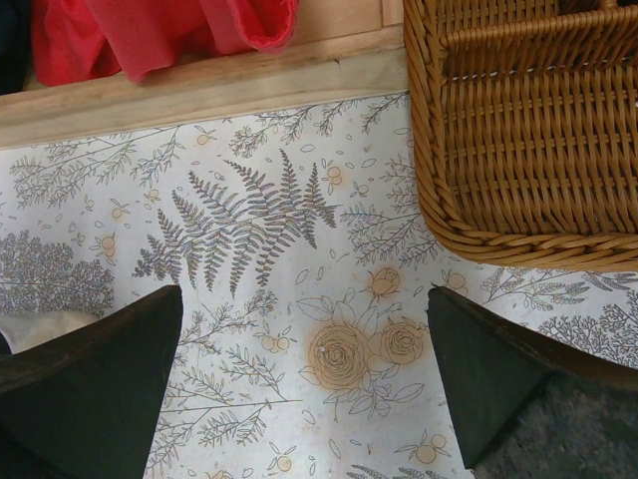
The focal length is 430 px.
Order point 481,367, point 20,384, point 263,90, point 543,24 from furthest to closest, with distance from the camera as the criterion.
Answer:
point 263,90, point 543,24, point 481,367, point 20,384

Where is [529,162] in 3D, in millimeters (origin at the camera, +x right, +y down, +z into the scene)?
(130, -48, 271)

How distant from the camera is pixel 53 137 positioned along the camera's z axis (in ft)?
1.130

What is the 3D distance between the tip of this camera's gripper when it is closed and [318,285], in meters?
0.141

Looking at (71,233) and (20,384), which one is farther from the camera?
(71,233)

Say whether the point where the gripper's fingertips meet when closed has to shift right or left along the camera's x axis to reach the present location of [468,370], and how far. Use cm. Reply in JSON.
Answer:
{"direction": "right", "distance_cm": 4.5}

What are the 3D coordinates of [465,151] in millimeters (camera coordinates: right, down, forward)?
(93, -56, 280)

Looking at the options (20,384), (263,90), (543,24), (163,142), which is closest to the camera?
(20,384)

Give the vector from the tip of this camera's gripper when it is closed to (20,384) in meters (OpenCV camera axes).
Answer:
(-0.042, 0.004, -0.083)

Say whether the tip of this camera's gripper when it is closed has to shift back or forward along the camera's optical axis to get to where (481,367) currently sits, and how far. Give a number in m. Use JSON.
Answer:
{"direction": "back", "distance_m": 0.045}

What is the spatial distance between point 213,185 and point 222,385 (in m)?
0.143

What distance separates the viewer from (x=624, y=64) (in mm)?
269

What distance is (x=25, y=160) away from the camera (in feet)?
1.168

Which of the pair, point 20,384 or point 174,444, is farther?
point 174,444

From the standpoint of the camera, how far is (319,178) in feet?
0.997

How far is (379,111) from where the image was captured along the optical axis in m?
0.305

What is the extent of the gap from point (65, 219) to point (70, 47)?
0.134m

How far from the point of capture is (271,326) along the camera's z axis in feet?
0.954

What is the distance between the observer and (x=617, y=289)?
25.6cm

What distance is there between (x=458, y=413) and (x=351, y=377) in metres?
0.160

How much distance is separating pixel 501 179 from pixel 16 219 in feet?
1.219

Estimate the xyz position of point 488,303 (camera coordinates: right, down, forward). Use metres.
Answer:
(0.104, 0.040, 0.268)

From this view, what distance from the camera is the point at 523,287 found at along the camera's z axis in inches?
10.48

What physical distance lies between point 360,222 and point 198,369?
15.0 cm

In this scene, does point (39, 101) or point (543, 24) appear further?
point (39, 101)

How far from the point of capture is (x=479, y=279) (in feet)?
0.891

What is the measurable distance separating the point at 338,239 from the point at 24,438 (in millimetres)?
238
